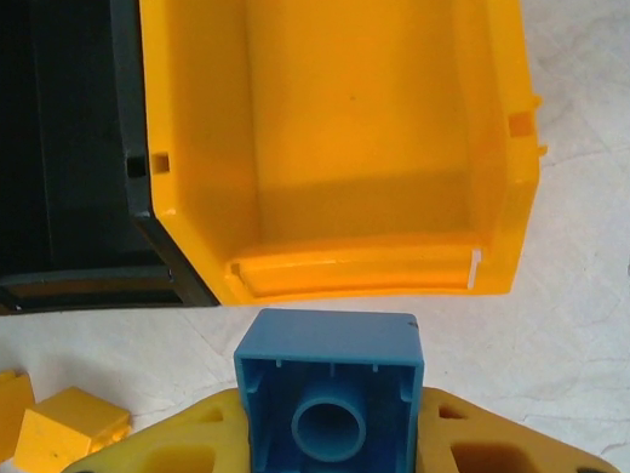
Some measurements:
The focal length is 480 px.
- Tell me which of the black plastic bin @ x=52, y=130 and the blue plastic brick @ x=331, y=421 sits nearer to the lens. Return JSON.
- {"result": "blue plastic brick"}
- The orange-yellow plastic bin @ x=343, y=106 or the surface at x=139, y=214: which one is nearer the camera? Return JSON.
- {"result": "surface at x=139, y=214"}
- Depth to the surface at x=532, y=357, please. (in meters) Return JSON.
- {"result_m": 0.210}
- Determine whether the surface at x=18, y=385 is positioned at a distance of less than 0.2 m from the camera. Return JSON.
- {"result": false}
